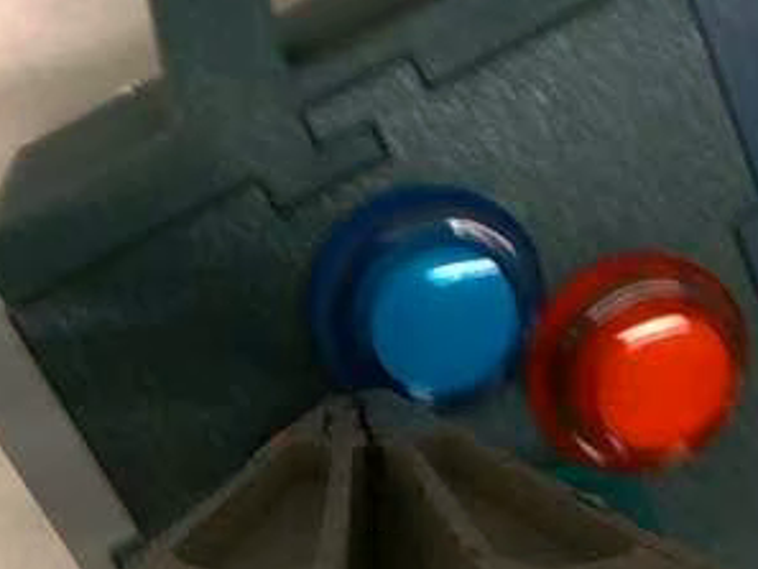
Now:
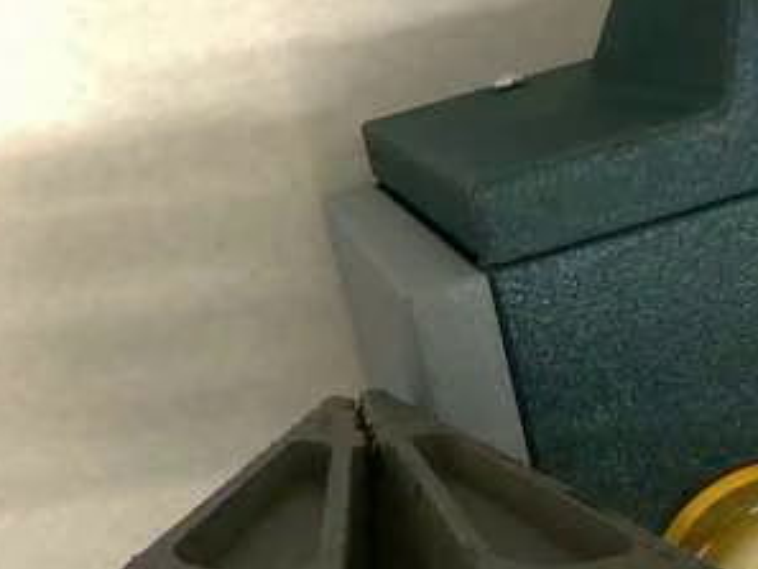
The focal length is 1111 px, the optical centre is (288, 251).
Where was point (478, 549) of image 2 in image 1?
on the gripper
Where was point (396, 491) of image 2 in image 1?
on the gripper
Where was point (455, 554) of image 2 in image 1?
on the gripper
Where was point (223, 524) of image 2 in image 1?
on the gripper
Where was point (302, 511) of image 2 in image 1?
on the gripper
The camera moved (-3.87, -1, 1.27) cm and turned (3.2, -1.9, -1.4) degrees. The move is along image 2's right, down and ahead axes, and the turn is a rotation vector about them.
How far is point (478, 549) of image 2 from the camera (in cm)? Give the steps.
Match in image 1: it moves with the camera, so can't triangulate
Estimated depth ≈ 9.2 cm
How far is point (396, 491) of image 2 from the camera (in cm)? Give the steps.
Match in image 1: it moves with the camera, so can't triangulate
Estimated depth ≈ 11.5 cm
